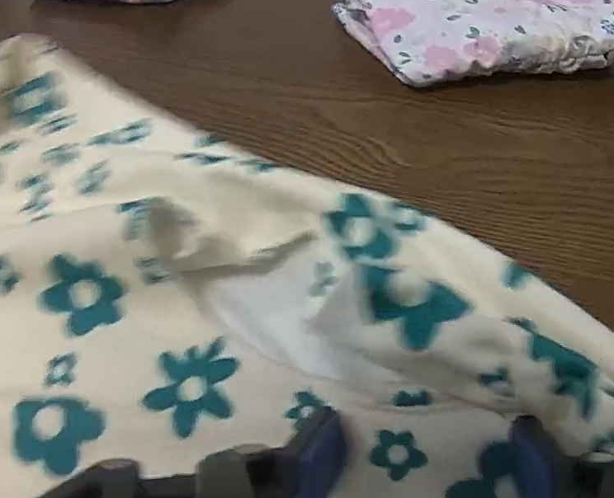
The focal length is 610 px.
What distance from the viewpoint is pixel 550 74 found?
315mm

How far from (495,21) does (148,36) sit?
0.698 feet

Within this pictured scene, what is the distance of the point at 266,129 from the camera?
28.5 cm

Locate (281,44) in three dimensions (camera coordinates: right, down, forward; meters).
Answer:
(-0.018, -0.120, 0.349)

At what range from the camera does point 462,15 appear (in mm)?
301

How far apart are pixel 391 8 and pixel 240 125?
0.106 metres

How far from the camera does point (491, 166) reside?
258 millimetres

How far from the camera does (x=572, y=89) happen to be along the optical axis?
0.304 metres

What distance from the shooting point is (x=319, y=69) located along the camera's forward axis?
0.323 metres

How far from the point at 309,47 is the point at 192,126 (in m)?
0.095

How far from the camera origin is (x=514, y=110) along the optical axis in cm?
29.0

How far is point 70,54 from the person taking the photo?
0.364 metres

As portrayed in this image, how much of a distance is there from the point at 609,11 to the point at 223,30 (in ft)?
0.754

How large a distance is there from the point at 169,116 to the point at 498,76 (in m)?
0.175

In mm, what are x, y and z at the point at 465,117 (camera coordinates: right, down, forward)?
(75, -64, 285)

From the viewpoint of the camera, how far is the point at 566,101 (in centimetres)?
29.6

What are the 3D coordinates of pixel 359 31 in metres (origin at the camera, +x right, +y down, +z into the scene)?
(0.027, -0.128, 0.345)

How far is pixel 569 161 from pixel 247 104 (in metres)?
0.158
